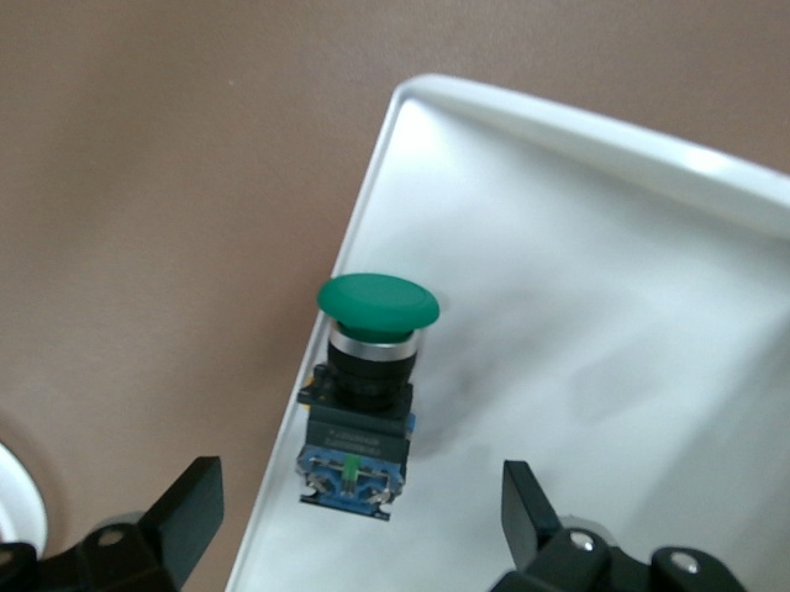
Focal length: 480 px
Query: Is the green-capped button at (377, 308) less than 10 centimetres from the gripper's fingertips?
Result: yes
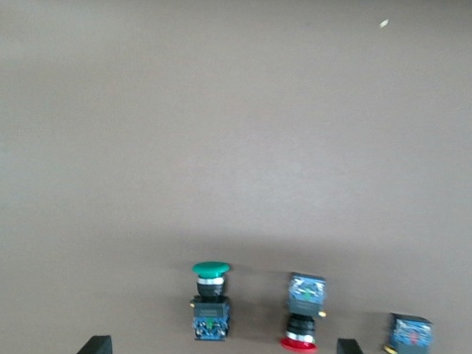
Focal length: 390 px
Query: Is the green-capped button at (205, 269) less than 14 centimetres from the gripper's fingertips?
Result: no
